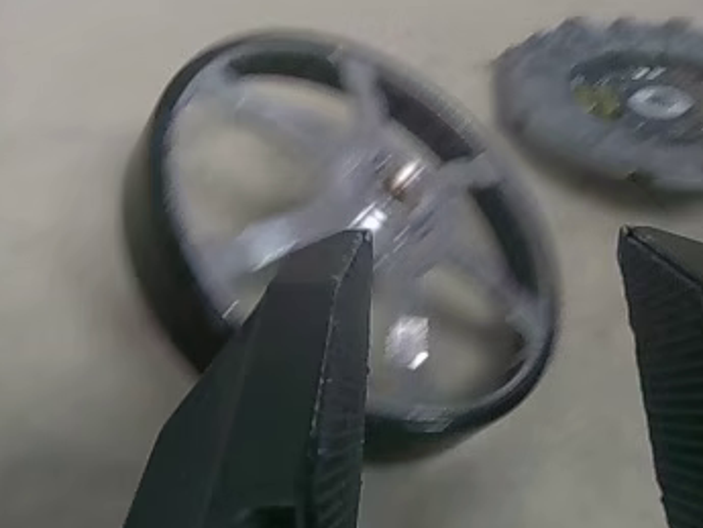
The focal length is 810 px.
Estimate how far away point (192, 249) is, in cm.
11.9
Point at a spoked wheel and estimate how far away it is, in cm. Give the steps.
Location: (296, 119)
Edges: (137, 146), (554, 326)
Apparent size = √((554 − 137)² + (326 − 146)²) = 454 px
True size ≈ 8.0 cm
Depth = focal length × true size / apparent size = 810 × 8.0 / 454 = 14.3 cm
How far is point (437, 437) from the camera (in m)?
0.12
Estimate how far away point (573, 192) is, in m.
0.20
